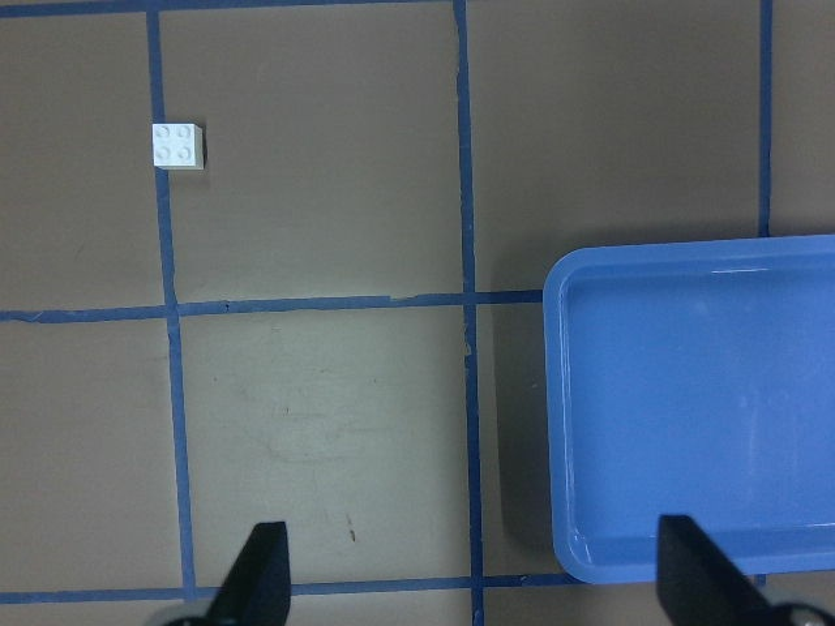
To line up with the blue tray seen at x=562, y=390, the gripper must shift right.
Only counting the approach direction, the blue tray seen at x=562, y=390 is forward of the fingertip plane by 0.309 meters.
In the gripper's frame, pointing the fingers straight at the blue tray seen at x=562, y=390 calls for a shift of 0.096 meters to the right and 0.036 meters down.
